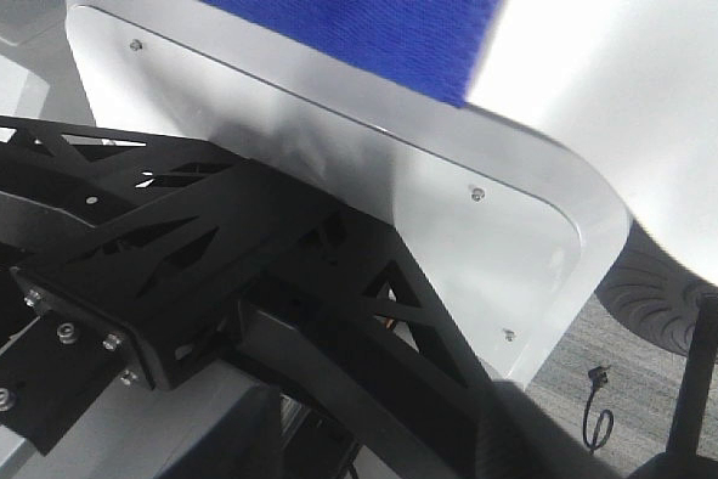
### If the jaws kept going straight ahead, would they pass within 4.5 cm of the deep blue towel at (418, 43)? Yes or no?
no

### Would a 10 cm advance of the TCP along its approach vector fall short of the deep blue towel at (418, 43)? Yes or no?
no

